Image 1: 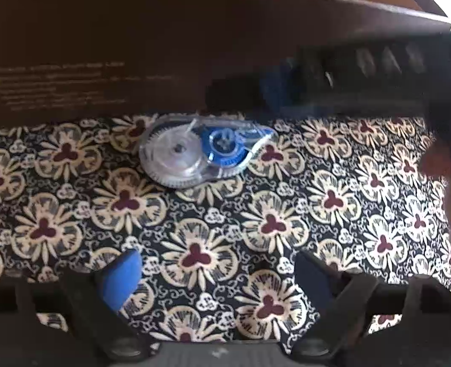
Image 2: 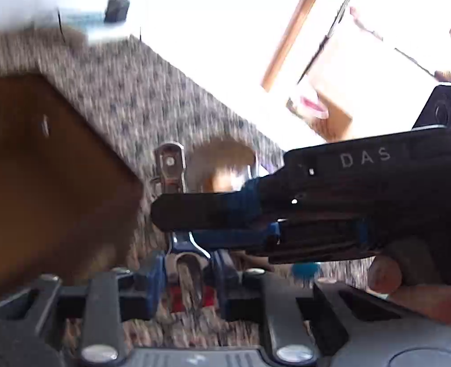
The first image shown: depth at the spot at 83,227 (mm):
156
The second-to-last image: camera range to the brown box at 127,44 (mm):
124
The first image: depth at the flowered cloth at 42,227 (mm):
150
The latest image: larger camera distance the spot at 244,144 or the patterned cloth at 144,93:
patterned cloth at 144,93
